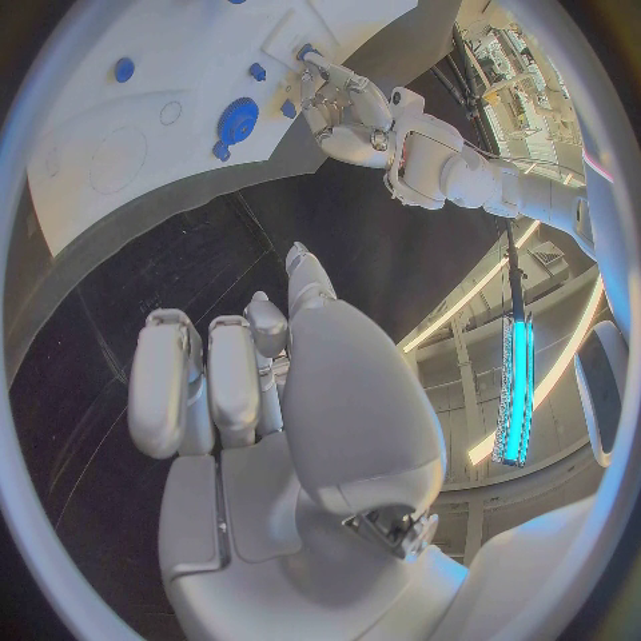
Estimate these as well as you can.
How far does the camera sit from pixel (461, 410), in inches?
83.5 inches
Distance of pixel (379, 267) from the lens, in inches?
43.6 inches
If you measured straight from pixel (190, 172) to pixel (274, 159) with a ruler, what would you get, in inches?
9.4 inches
Please compare pixel (203, 275) and pixel (190, 172) and say which is nearer to the camera.
pixel (190, 172)
How much extra depth does pixel (370, 289) have over pixel (274, 159), in inches?
32.1 inches
What depth does the camera see pixel (207, 283) at, in inches?
28.2 inches
What is the true 3D distance from pixel (379, 267) to pixel (203, 275), in inches?
39.7 inches
